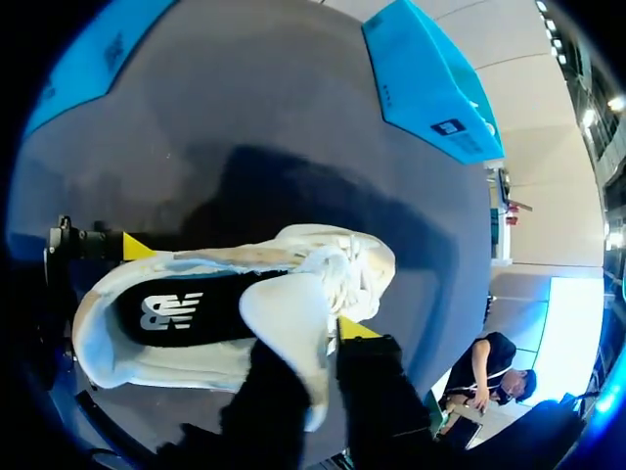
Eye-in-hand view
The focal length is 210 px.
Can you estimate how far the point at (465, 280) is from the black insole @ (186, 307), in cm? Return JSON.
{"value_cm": 61}

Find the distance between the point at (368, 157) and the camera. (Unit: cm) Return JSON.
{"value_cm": 27}

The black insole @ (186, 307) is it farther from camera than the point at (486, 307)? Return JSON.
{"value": false}

